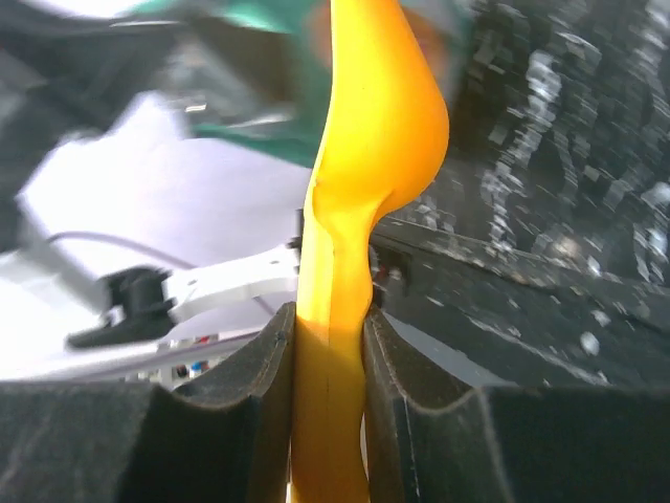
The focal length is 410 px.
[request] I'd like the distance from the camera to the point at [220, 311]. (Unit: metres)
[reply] 0.931 m.
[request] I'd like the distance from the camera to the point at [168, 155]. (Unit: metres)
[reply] 0.806 m.
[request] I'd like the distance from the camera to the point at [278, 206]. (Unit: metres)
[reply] 0.938 m.
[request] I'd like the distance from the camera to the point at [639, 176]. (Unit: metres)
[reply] 0.339 m.
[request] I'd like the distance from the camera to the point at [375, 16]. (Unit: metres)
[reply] 0.130 m.
